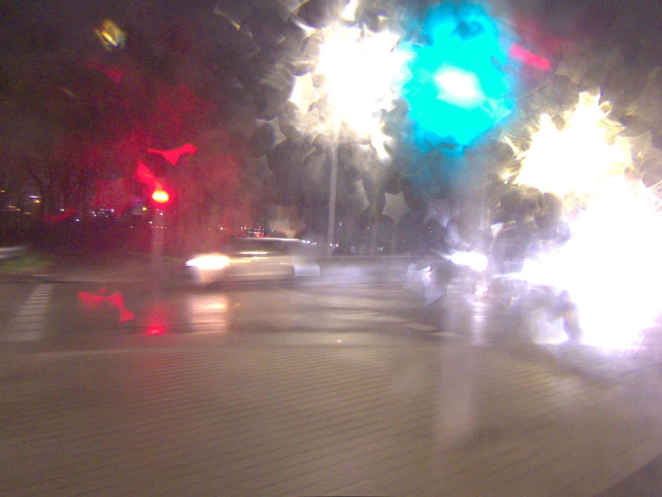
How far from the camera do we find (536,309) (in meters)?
8.81

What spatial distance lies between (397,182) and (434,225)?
7.24 m

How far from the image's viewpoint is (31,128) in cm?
1709

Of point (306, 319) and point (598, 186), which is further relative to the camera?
point (598, 186)

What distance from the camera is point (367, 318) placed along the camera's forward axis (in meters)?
7.22

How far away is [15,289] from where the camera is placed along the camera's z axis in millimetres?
9667

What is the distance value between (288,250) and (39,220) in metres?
42.0

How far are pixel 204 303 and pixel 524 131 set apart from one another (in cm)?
674

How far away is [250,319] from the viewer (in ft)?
22.2

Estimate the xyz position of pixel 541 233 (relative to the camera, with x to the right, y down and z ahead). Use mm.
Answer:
(20313, -1409, 38387)

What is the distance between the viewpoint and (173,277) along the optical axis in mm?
13581

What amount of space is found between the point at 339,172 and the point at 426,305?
854 inches

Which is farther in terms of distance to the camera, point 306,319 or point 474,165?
point 306,319

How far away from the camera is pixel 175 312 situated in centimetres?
714

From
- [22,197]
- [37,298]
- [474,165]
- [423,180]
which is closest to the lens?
[474,165]

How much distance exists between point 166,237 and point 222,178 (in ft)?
29.9

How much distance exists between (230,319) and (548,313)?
6.49 meters

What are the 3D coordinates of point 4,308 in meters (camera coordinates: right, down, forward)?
(-5.44, 0.96, 7.05)

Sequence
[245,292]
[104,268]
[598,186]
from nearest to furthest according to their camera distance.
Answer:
[245,292] → [104,268] → [598,186]

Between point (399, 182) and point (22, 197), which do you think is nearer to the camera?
point (399, 182)

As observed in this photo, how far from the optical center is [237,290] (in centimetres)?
1027

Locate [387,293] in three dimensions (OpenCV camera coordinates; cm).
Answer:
(149, 114, 1053)

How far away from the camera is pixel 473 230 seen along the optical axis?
2.90 meters
